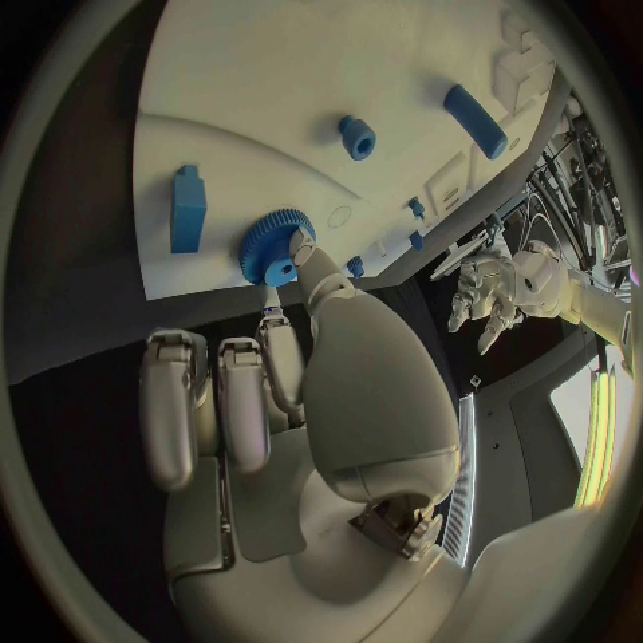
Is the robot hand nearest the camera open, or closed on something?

Its thumb and a finger are closed on something, while the other fingers are curled in.

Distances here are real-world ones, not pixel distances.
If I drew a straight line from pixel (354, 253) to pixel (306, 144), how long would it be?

Straight line: 17.0 cm.

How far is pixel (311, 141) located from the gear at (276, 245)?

My estimate is 6.1 cm.

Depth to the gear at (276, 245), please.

Somewhere near 11.6 cm.

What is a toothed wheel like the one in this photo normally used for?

It is normally used to pass turning motion to another toothed part in a machine.

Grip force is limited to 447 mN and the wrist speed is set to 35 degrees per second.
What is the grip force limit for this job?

The grip force limit is 447 mN.

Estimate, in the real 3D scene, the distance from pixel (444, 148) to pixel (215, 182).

It's about 17.8 cm.

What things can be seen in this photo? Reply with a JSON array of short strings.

["robot hand in the foreground", "second robot hand", "blue gear", "blue rod", "blue block with a narrower end", "blue round part with a hole", "small blue parts", "white board", "cables", "bright light strip"]

